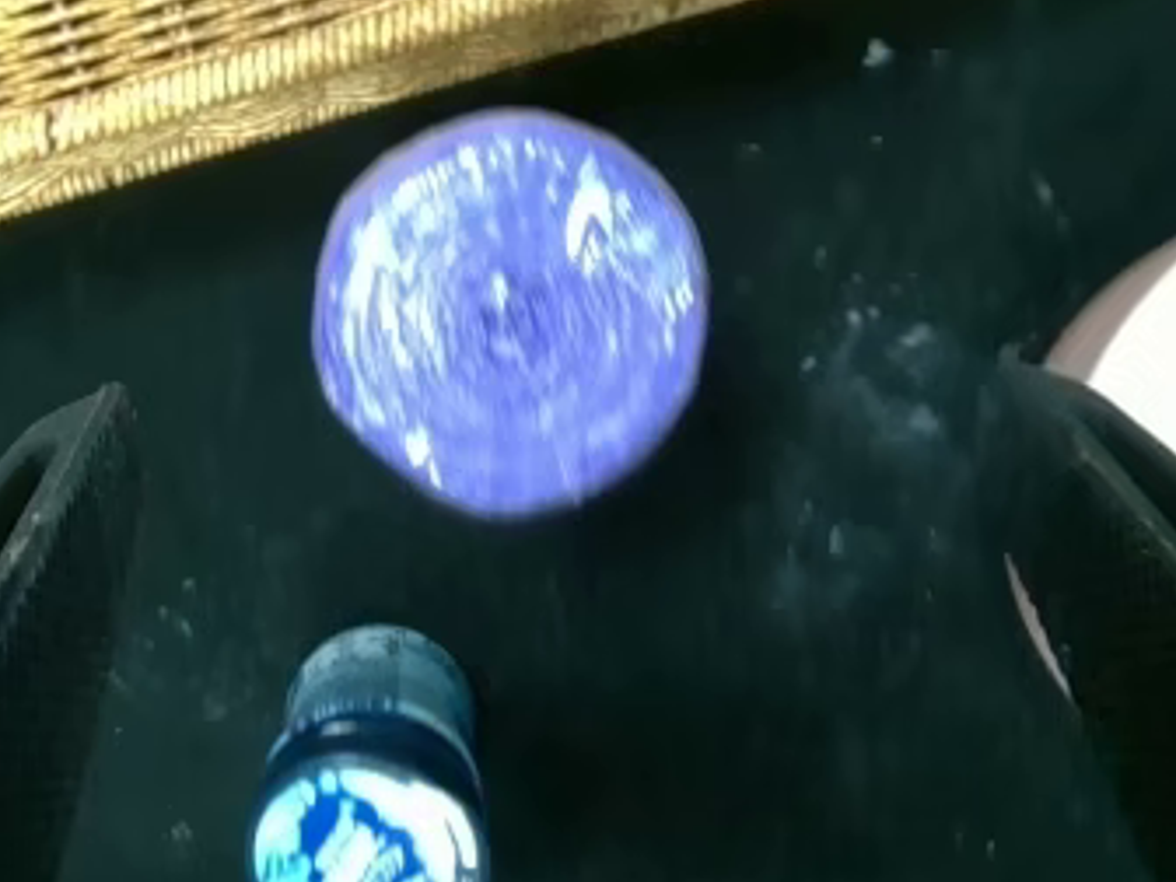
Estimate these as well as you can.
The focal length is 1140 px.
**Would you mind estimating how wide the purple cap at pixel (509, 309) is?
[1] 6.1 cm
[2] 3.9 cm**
[1] 6.1 cm

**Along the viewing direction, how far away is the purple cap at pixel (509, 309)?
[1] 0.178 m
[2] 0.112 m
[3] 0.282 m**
[1] 0.178 m

